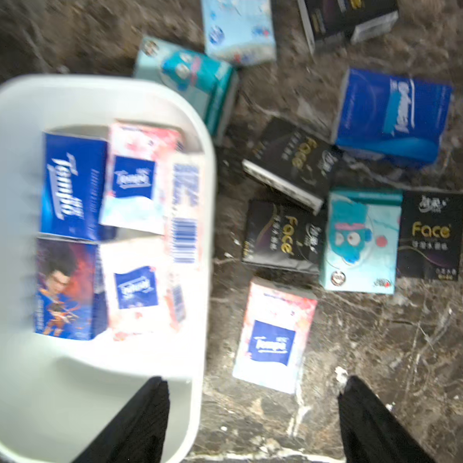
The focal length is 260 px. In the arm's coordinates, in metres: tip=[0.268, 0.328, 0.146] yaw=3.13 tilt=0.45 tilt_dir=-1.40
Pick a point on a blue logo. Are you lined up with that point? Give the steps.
Blue logo: at (274, 337)
Going straight down, the gripper lands at: (263, 304)
Gap right in the picture ≈ 0.008 m
Gap up in the picture ≈ -0.023 m
Picture right, in the arm's axes = (cos(yaw), sin(yaw)) = (cos(3.13), sin(3.13)) = (-1.000, 0.012)
Picture up, in the arm's axes = (-sin(yaw), cos(yaw)) = (-0.012, -1.000)
Move = gap right × picture right + gap up × picture up = 0.008 × (-1.000, 0.012) + (-0.023) × (-0.012, -1.000) = (-0.008, 0.023) m
Target = tip + move = (0.268, 0.328) + (-0.008, 0.023) = (0.260, 0.351) m
Length of the move = √((-0.008)² + 0.023²) = 0.024 m
Lined up (within 0.02 m)? 0.024 ≥ 0.02, so no
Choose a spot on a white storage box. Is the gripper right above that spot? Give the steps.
White storage box: at (3, 200)
Going straight down, the gripper lands at: (263, 304)
Gap right in the picture ≈ -0.187 m
Gap up in the picture ≈ 0.072 m
Picture right, in the arm's axes = (cos(yaw), sin(yaw)) = (cos(3.13), sin(3.13)) = (-1.000, 0.012)
Picture up, in the arm's axes = (-sin(yaw), cos(yaw)) = (-0.012, -1.000)
Move = gap right × picture right + gap up × picture up = -0.187 × (-1.000, 0.012) + 0.072 × (-0.012, -1.000) = (0.186, -0.074) m
Target = tip + move = (0.268, 0.328) + (0.186, -0.074) = (0.454, 0.254) m
Length of the move = √(0.186² + (-0.074)²) = 0.200 m
Lined up (within 0.02 m)? 0.200 ≥ 0.02, so no
